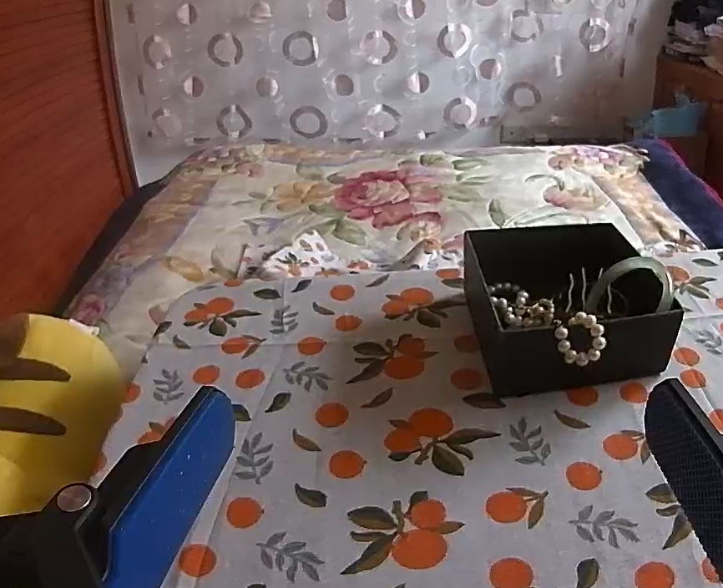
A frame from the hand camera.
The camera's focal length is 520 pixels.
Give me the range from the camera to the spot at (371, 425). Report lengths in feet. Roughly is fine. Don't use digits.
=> One foot
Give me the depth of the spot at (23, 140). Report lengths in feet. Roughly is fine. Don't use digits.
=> Three feet
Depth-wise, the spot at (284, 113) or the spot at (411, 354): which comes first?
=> The spot at (411, 354)
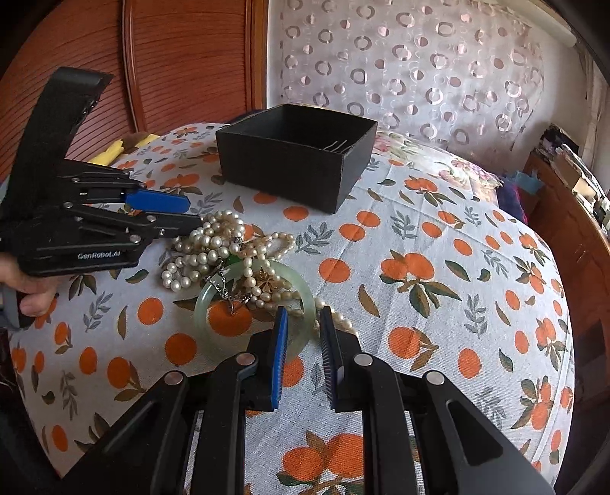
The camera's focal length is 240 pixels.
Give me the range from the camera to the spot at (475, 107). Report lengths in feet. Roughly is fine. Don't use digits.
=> Four feet
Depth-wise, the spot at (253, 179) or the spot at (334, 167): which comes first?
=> The spot at (334, 167)
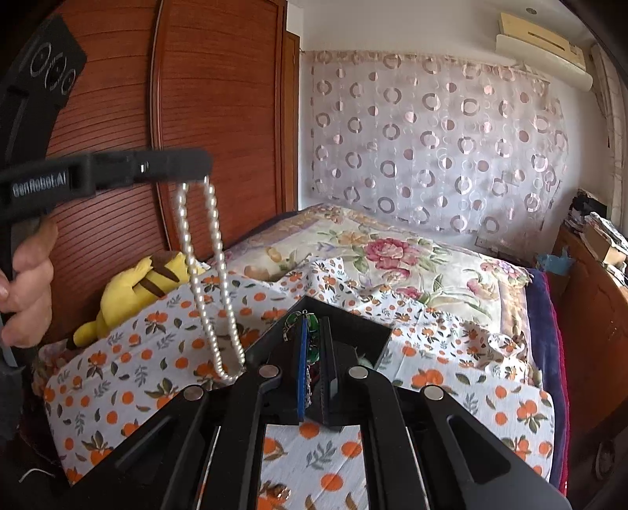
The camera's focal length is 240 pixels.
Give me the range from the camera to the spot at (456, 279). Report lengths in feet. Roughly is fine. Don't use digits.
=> Three feet
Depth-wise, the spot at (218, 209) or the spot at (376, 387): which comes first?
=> The spot at (376, 387)
